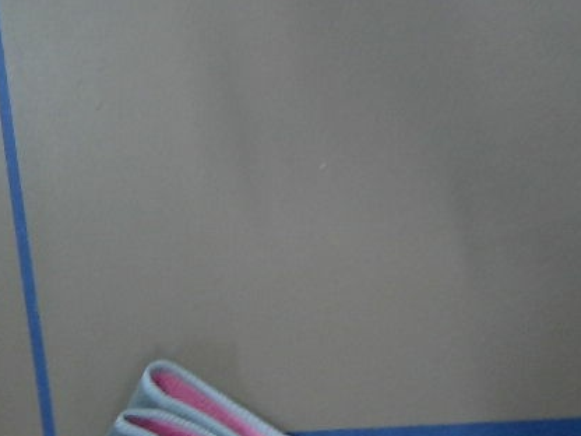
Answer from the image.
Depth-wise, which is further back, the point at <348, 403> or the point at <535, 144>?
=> the point at <348, 403>
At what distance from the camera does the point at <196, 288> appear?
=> 34.3 cm
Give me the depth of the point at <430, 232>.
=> 28.6 cm
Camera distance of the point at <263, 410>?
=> 32.5 cm
